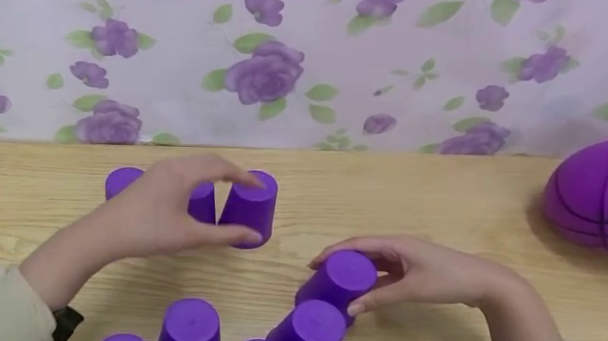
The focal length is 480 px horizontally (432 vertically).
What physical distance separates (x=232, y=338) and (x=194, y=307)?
0.357 feet

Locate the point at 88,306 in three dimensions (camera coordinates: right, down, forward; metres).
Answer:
(-0.207, 0.147, 0.420)

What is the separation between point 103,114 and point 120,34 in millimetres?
116

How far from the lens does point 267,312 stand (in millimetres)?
473

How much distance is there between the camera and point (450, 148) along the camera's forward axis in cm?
68.9

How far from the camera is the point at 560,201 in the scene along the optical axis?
58.1 centimetres

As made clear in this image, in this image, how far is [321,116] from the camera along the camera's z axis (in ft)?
1.978

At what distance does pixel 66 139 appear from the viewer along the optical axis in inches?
21.73

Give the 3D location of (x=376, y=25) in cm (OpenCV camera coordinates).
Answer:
(6.7, -15.8, 52.3)

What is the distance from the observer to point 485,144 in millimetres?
695

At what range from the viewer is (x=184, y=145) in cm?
58.9

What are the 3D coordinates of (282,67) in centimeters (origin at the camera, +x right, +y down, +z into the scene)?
(-2.6, -12.5, 54.5)

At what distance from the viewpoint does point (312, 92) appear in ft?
1.887

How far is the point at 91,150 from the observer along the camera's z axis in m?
0.560
